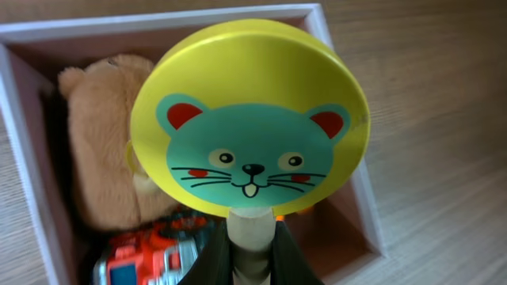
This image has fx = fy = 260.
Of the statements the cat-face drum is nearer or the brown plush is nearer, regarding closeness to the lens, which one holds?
The cat-face drum is nearer
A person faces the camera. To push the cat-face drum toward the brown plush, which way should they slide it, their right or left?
Right
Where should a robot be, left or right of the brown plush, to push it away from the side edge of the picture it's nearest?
Left
